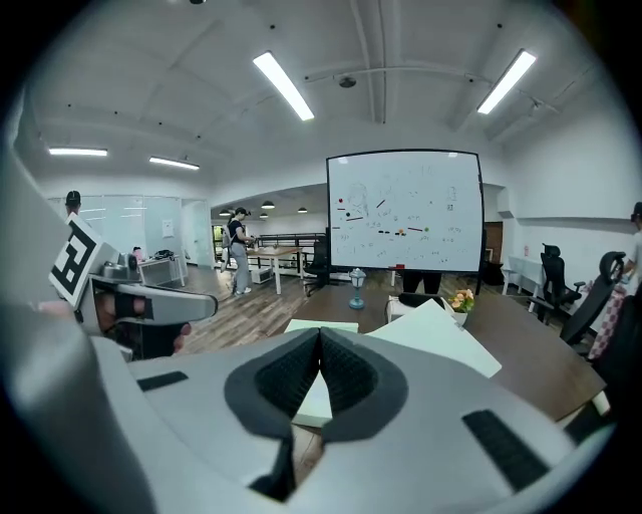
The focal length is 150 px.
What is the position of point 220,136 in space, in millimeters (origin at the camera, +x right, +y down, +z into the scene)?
(-2443, -2908, 2734)

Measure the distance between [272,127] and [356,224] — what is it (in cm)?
356.5

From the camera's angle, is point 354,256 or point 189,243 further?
point 189,243

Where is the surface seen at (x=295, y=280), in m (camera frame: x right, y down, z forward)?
(-0.558, 0.590, 3.388)

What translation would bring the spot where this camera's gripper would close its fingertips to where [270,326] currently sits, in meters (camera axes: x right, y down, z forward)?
(-0.599, 0.828, 1.593)

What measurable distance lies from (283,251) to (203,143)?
3.61 meters

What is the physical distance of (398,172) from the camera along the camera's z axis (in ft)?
3.07

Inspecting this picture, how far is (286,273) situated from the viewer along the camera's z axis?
3780 mm

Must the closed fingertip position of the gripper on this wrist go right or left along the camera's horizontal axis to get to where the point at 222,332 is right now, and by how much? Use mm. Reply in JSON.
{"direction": "left", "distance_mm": 1166}

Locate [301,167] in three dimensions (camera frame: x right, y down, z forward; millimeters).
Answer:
(-423, -2002, 3168)

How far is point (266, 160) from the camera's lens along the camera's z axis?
335.4 centimetres

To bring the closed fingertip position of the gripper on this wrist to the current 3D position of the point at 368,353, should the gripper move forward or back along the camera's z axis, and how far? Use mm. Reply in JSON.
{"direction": "back", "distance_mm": 42}

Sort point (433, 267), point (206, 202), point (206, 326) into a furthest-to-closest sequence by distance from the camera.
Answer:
point (206, 202)
point (206, 326)
point (433, 267)

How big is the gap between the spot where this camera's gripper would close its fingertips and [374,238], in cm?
107.1

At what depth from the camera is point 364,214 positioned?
3.546ft

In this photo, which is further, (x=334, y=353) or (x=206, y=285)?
(x=206, y=285)

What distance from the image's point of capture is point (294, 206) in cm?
474.7

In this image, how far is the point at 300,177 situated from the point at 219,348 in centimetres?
344.0

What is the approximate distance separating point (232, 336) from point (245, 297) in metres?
1.09

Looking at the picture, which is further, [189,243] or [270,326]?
[189,243]

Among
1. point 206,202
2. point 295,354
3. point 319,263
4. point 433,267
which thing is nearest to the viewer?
point 295,354

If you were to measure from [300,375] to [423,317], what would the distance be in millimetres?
456

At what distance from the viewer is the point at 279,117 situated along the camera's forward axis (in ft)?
8.39

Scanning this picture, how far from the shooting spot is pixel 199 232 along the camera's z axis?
13.423 feet

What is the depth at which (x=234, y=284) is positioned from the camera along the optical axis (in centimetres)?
268.1

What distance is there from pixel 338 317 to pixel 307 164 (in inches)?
134.46

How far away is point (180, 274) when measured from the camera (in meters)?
2.93
